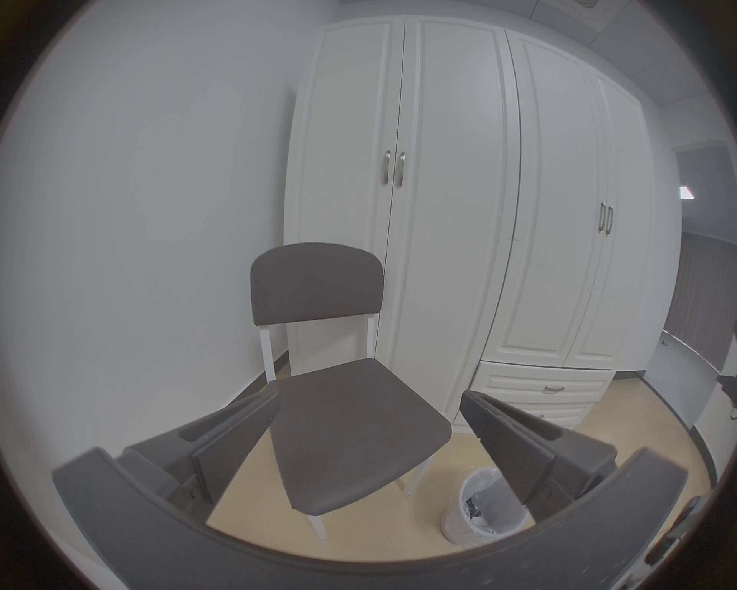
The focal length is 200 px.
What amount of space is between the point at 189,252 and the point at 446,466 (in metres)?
1.263

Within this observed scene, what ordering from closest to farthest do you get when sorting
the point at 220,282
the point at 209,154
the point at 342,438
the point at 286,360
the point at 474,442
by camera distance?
the point at 342,438
the point at 209,154
the point at 220,282
the point at 474,442
the point at 286,360

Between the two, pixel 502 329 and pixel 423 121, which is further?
pixel 502 329

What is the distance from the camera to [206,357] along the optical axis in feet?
2.045

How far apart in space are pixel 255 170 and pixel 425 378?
3.709ft

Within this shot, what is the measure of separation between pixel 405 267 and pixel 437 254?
10.8 cm

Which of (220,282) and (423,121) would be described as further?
(220,282)

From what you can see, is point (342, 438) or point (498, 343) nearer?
point (342, 438)

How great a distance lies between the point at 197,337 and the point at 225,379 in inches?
10.11

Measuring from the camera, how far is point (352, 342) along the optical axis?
0.757 m

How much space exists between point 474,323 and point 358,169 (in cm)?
64.3

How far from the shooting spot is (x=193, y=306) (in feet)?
1.832

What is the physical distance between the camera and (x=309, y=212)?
65.7 cm

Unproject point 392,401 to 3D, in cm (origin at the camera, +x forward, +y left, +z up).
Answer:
(47.9, -6.3, -27.6)

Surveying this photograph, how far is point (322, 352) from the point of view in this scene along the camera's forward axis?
80.5 centimetres

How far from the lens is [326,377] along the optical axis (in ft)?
1.792

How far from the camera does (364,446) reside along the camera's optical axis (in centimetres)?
34.9

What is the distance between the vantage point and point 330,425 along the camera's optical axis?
0.390 metres

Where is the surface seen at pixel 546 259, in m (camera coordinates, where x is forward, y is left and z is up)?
(0.515, -0.589, 0.119)

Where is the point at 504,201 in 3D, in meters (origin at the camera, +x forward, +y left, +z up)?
(0.503, -0.420, 0.292)

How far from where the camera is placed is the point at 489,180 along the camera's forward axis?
0.496m

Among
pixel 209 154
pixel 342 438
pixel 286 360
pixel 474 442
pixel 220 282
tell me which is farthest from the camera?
pixel 286 360

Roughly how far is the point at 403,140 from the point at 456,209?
0.905ft
